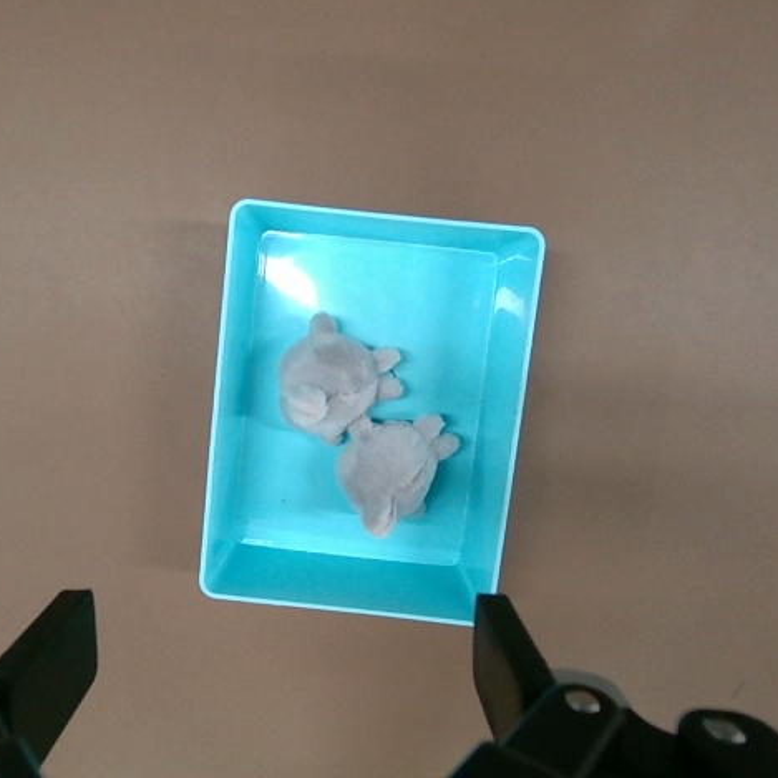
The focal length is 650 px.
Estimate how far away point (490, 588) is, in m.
0.52
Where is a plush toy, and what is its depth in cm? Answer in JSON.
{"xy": [329, 372], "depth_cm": 53.9}
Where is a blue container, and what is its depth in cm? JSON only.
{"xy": [440, 289], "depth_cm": 59.6}
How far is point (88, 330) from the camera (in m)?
0.61
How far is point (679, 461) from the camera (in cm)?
60.6
